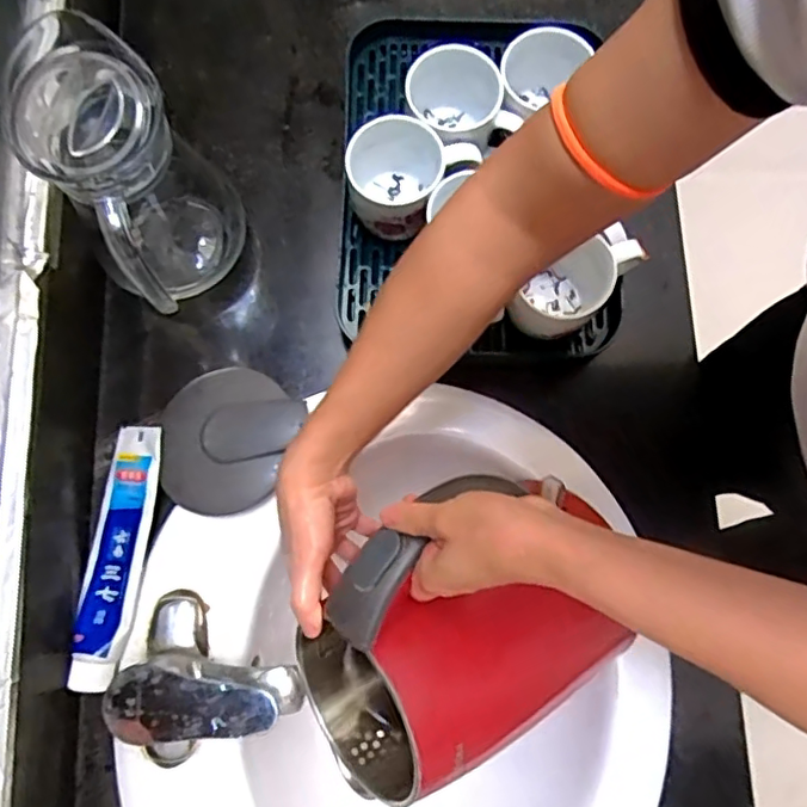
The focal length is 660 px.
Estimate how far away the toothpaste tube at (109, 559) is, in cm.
54.8
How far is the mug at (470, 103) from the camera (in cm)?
58.6
